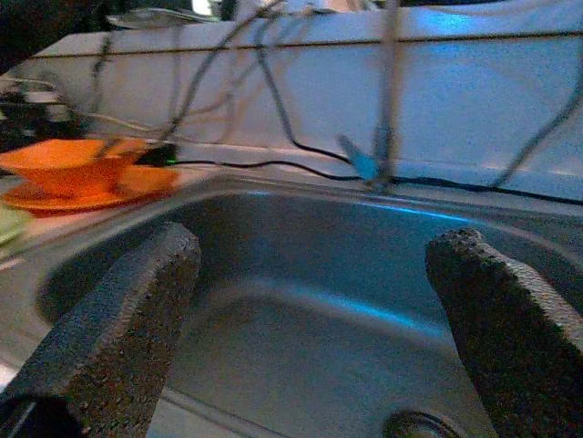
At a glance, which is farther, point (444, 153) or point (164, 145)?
point (164, 145)

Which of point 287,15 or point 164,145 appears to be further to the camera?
point 164,145

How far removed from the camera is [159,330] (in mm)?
74

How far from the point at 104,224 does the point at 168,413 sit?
30.3cm

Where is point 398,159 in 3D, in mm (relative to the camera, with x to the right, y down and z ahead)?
(151, -78, 519)

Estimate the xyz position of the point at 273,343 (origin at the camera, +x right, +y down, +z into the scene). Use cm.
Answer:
(-2.3, 16.4, 46.8)

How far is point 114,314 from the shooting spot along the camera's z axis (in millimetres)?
62

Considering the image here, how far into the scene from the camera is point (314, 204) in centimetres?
49.8

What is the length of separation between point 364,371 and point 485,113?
344 millimetres

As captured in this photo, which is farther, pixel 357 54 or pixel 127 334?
pixel 357 54

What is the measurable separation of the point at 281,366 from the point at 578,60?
47.3 centimetres

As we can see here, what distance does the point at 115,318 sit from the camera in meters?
0.06

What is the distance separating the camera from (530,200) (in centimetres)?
44.8

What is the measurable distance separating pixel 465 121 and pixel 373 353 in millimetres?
312

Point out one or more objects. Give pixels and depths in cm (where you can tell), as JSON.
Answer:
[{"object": "basin", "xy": [301, 301], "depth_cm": 53.0}, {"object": "drain", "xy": [418, 425], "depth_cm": 37.1}, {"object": "orange bowl", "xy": [68, 164]}]

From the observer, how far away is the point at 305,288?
0.53 meters

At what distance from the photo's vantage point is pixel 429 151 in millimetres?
505

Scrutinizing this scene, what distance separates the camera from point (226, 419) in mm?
171
